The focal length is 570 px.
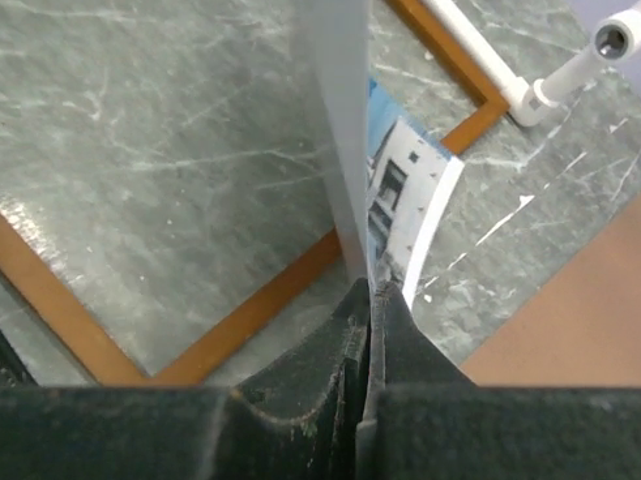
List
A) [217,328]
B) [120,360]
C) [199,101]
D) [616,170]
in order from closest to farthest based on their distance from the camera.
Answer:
[120,360] → [217,328] → [199,101] → [616,170]

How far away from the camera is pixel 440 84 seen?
556 mm

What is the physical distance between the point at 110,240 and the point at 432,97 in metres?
0.321

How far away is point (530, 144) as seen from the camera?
570mm

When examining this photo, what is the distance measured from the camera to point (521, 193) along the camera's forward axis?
0.542 m

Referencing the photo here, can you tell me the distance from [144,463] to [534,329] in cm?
49.9

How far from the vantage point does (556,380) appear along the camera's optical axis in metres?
0.476

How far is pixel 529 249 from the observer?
0.519 m

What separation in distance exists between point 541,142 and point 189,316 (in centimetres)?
39.9

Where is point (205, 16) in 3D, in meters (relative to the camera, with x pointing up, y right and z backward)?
(0.190, -0.096, -0.489)

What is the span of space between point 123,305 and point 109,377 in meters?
0.052

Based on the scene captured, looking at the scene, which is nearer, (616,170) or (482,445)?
(482,445)

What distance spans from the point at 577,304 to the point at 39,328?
438 millimetres

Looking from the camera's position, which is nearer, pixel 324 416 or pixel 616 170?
pixel 324 416

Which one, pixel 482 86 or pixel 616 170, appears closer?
pixel 482 86

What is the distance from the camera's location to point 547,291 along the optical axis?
20.01 inches

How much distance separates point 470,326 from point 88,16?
389mm

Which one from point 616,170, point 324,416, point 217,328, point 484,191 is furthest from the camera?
point 616,170

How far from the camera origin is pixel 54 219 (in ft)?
1.287

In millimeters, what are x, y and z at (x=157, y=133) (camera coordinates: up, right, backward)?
(79, -119, -437)

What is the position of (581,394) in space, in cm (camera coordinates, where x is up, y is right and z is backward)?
(-0.9, 1.6, -3.3)

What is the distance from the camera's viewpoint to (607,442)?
0.030 meters

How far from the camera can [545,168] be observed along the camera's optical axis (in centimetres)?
56.5
